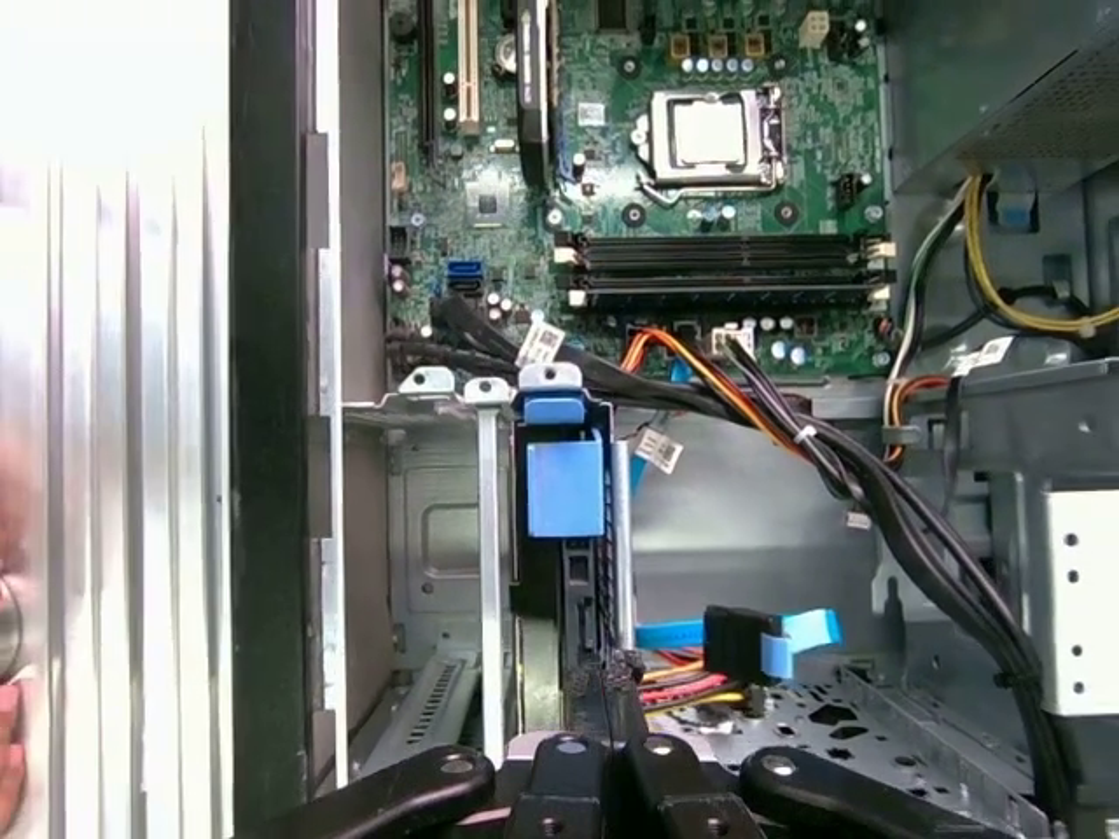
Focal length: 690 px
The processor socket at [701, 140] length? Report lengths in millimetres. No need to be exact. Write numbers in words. Seventy-three millimetres
